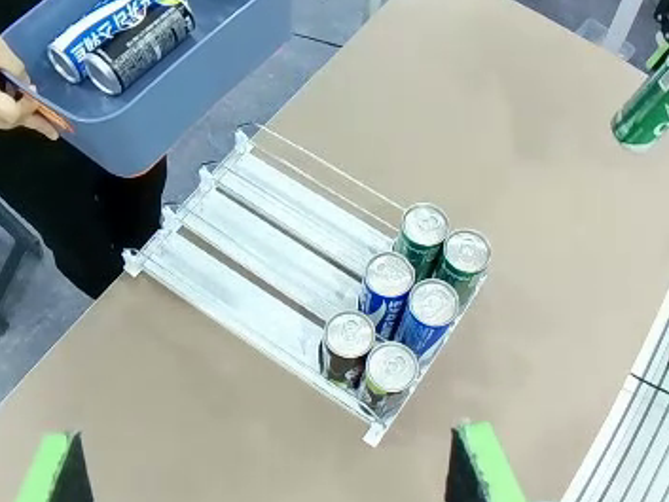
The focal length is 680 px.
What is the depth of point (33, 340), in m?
1.760
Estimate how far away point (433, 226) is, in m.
0.711
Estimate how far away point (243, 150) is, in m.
0.931
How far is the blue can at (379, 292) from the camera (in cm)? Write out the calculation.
True size ≈ 4.6 cm
Opposite edges: (363, 287), (406, 301)
Size in pixels = √((406 - 363)² + (301 - 287)²) = 45 px
Depth = focal length · true size / size in pixels = 680 · 4.6 / 45 = 69.5 cm
